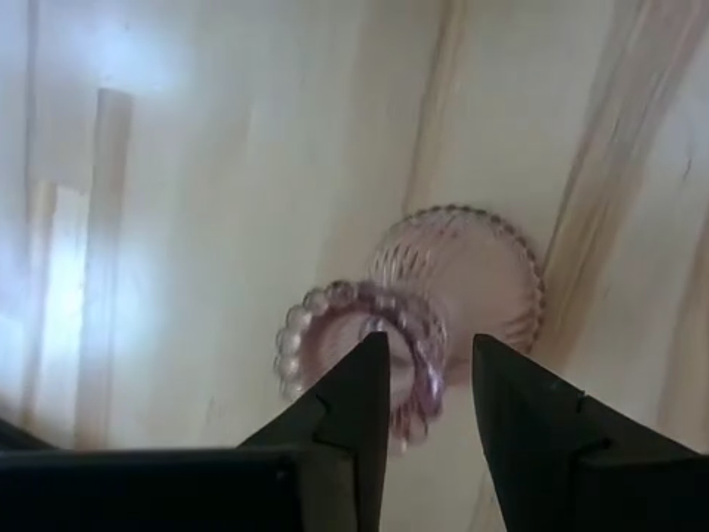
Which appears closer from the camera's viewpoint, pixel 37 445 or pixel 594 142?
pixel 594 142

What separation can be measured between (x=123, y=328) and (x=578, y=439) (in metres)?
0.257

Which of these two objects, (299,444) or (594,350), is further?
(594,350)

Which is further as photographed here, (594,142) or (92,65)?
(92,65)

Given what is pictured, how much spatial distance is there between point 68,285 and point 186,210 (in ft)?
0.310

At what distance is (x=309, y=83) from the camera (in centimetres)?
20.6

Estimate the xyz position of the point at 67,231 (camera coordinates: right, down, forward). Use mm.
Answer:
(-157, -19, 273)

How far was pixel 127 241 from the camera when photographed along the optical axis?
0.257 m

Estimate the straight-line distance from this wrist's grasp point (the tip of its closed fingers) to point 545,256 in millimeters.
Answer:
91

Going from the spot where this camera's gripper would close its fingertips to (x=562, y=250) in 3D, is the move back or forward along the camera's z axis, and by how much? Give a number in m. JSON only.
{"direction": "forward", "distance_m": 0.066}

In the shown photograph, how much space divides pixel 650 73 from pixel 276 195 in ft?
0.506

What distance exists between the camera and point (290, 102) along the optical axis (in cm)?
21.1

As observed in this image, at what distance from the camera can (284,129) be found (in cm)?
21.4

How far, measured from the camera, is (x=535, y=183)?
17.6cm

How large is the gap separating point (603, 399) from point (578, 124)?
0.104 metres

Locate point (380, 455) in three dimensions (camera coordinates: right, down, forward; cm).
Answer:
(0.5, 3.3, 8.3)

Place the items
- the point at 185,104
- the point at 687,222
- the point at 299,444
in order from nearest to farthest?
the point at 299,444, the point at 687,222, the point at 185,104

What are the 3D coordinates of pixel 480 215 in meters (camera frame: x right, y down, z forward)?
(0.049, -0.020, 0.184)

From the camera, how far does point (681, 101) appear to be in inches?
6.08

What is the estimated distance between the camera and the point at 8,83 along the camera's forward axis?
27.5cm

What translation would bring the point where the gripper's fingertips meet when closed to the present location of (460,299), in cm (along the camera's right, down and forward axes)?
(2.3, -0.7, 7.8)

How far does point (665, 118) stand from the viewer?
15.7cm

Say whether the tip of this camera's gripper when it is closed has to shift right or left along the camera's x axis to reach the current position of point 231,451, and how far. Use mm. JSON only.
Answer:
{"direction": "left", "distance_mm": 28}

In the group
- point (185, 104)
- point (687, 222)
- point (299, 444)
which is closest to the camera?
point (299, 444)

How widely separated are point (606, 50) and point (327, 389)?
15.8 centimetres

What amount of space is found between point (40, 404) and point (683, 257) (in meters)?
0.346

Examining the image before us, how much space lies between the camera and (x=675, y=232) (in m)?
0.159
